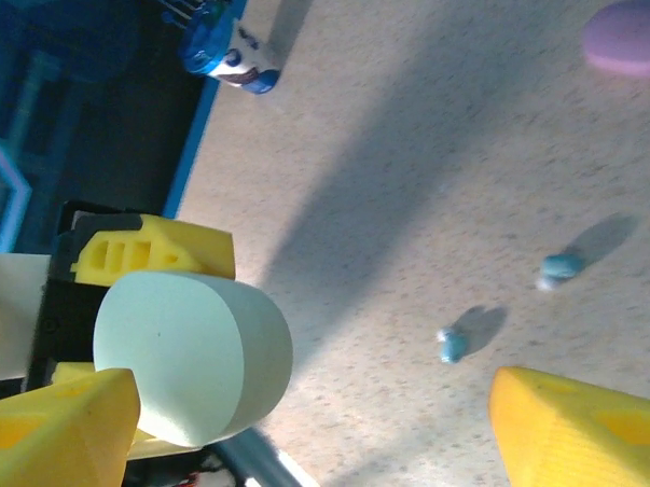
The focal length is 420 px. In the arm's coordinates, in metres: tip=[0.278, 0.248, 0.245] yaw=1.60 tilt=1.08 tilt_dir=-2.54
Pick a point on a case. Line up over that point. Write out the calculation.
Case: pixel (192, 359)
Where the gripper would land: (595, 392)
Gap right in the image ≈ -0.020 m
Gap up in the image ≈ 0.007 m
Image right, in the arm's axes = (cos(yaw), sin(yaw)) = (cos(1.60), sin(1.60)) = (-0.029, 1.000)
Image up, in the arm's axes = (-sin(yaw), cos(yaw)) = (-1.000, -0.029)
Move = gap right · image right + gap up · image up = -0.020 · (-0.029, 1.000) + 0.007 · (-1.000, -0.029) = (-0.006, -0.020) m
Target = tip + move = (0.278, 0.248) + (-0.006, -0.020) = (0.272, 0.228) m
Length of the move = √((-0.006)² + (-0.020)²) = 0.021 m
Lined up before moving (within 0.02 m)? 0.021 ≥ 0.02, so no
